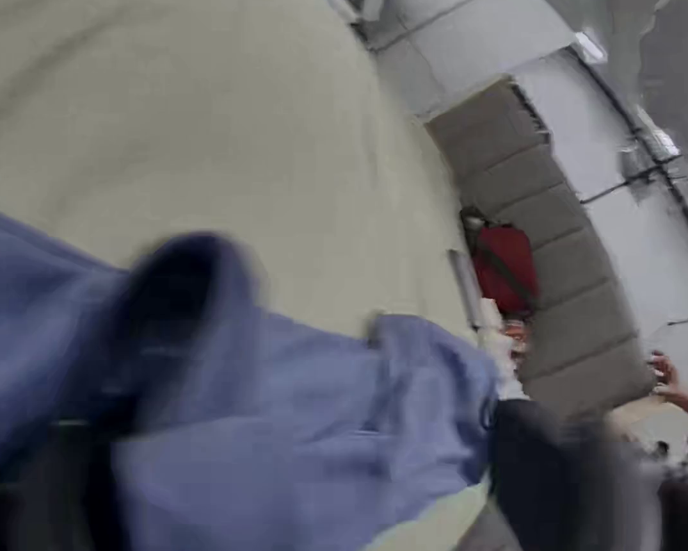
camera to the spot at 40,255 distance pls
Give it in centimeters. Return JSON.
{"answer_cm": 9.0}
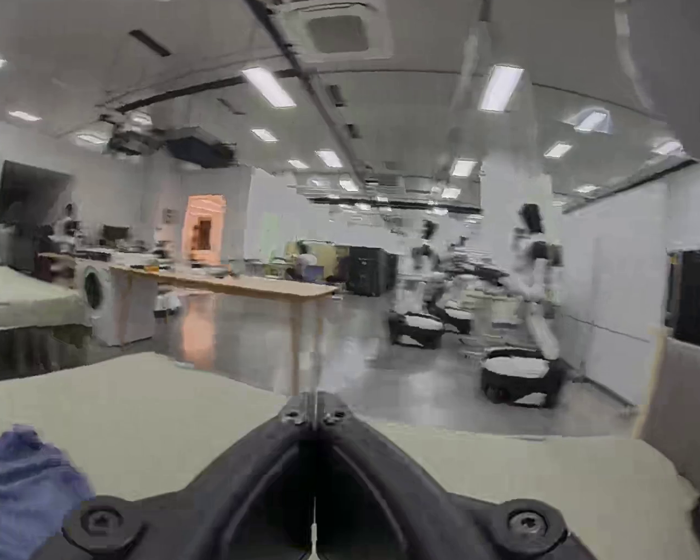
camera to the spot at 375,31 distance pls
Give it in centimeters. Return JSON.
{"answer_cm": 245.5}
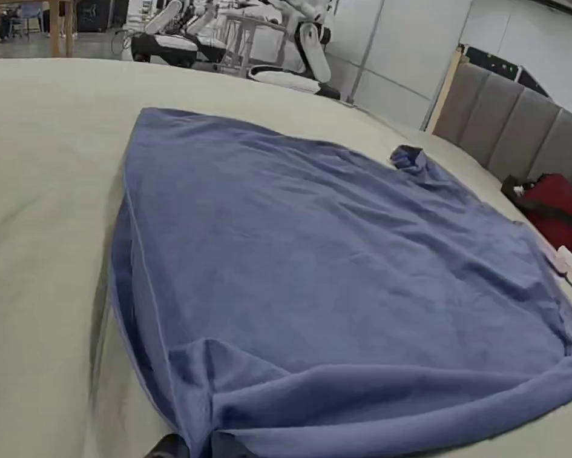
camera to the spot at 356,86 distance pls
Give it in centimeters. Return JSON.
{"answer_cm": 346.0}
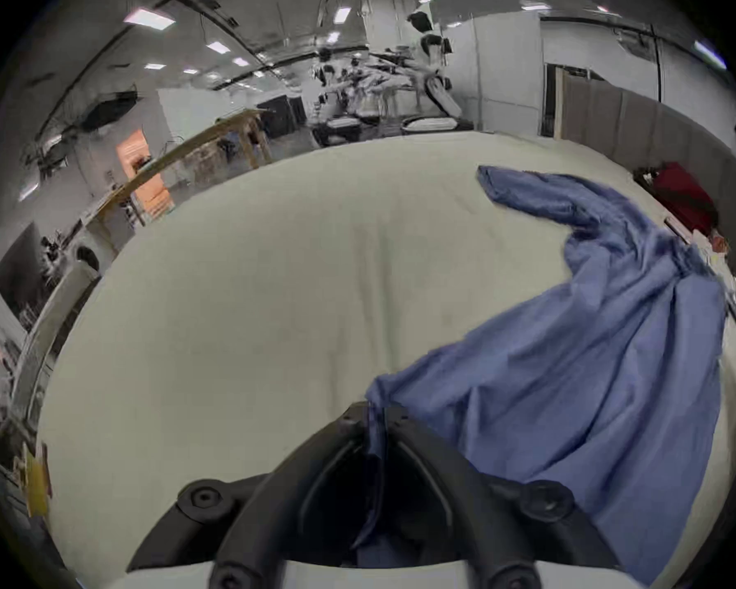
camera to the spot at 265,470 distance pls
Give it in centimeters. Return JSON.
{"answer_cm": 9.9}
